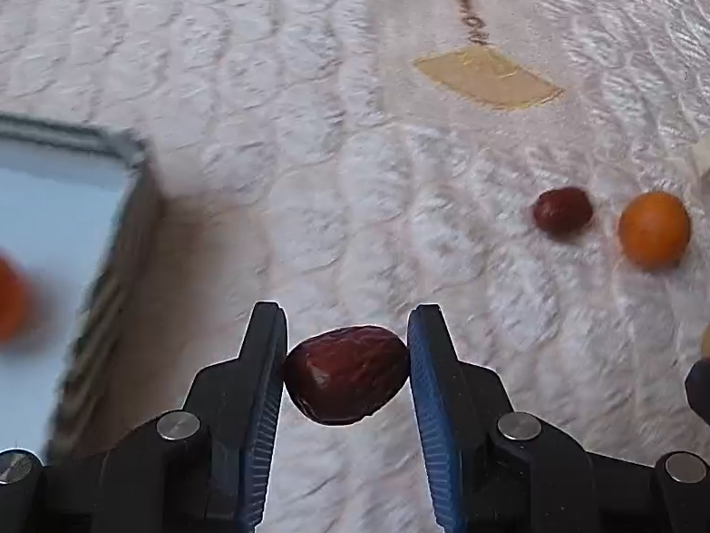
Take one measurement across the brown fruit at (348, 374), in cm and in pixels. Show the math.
Real size ~ 1.9 cm
Endpoints: (332, 330), (364, 416)
Apparent size = sqrt((364 - 332)**2 + (416 - 330)**2) = 92 px
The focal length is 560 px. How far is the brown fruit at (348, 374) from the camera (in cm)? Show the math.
Depth = focal length * real size / apparent size = 560 * 1.9 / 92 = 11.6 cm
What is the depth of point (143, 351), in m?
0.175
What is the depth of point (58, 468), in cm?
7.1
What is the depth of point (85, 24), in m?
0.255
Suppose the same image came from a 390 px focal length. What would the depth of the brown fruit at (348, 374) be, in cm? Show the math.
Depth = focal length * real size / apparent size = 390 * 1.9 / 92 = 8.1 cm
